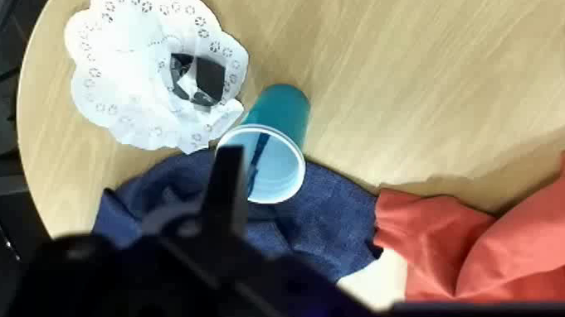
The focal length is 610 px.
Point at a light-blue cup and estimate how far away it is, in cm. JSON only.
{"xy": [271, 132], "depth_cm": 61.9}
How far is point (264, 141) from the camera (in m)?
0.718
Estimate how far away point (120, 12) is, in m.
0.697
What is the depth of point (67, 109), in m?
0.801
